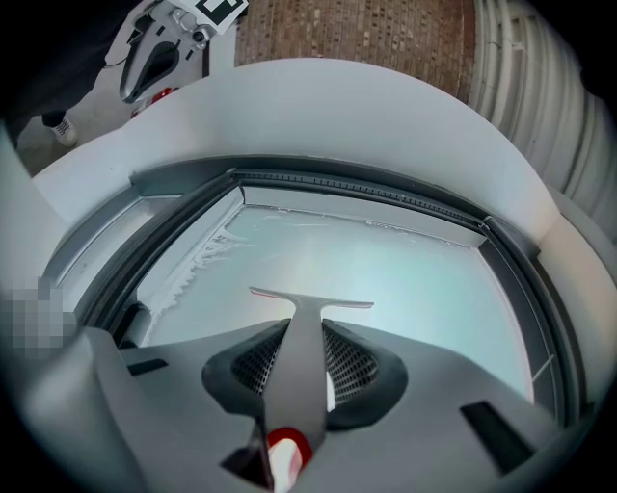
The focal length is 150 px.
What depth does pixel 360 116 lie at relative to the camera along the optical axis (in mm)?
262

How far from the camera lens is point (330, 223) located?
0.330 metres

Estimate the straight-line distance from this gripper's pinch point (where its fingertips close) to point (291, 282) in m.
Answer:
0.107

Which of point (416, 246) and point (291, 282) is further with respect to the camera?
point (416, 246)

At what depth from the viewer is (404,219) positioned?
318mm

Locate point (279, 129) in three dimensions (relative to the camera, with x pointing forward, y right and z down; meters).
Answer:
(0.313, -0.072, -0.306)

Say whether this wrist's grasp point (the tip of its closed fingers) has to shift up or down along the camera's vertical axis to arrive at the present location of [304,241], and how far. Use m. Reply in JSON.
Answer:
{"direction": "up", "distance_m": 0.064}

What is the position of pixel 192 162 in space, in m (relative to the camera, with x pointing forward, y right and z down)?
(0.361, -0.375, -0.279)

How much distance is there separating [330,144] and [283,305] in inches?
14.79

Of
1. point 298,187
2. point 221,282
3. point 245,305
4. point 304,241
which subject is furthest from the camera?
point 298,187

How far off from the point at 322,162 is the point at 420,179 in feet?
0.900

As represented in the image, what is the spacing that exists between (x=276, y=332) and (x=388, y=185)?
378 mm

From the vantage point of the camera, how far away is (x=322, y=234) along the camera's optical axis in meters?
0.300

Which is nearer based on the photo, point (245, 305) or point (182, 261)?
point (245, 305)

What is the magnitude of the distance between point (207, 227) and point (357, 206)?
330 millimetres

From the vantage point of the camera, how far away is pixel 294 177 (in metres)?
0.312

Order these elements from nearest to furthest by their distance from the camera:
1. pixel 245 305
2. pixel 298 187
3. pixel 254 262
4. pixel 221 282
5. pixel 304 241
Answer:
pixel 245 305 → pixel 221 282 → pixel 254 262 → pixel 304 241 → pixel 298 187

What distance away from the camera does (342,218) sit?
351mm

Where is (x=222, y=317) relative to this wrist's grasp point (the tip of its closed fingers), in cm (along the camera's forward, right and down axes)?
(5.6, -10.3, 3.9)

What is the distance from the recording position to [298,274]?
0.733 feet

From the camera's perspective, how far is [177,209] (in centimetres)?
20.7

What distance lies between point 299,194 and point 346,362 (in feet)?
1.087

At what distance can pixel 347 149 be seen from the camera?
321 millimetres

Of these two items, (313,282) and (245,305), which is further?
(313,282)

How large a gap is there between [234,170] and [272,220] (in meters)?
0.176

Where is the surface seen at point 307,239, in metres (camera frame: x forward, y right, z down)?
(0.286, 0.000, -0.015)

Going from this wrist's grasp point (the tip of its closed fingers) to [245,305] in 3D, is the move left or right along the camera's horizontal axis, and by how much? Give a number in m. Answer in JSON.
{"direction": "left", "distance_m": 0.076}
